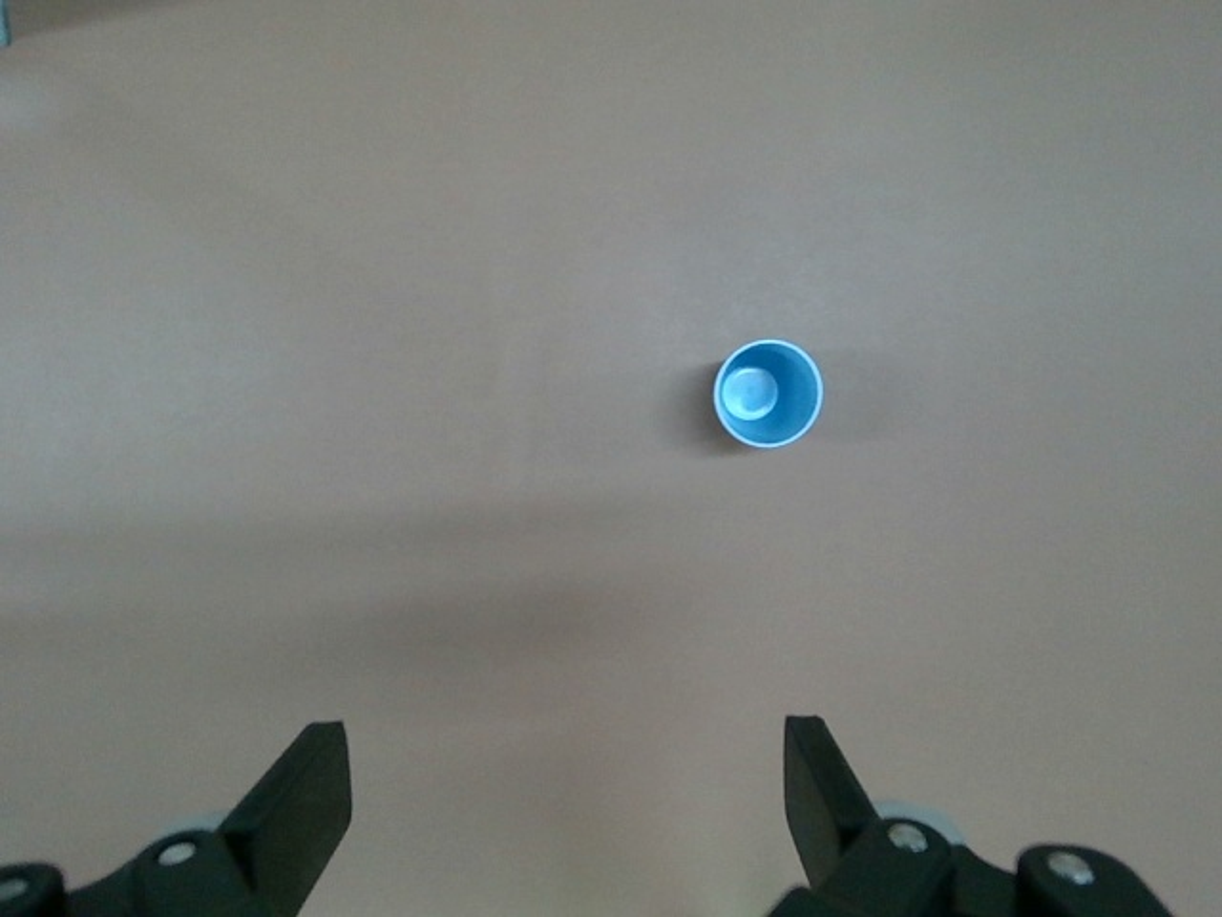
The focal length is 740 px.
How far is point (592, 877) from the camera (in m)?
0.71
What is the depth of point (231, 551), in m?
0.69
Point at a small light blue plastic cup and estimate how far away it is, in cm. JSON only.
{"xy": [770, 383], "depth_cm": 63.0}
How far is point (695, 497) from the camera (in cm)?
66.1
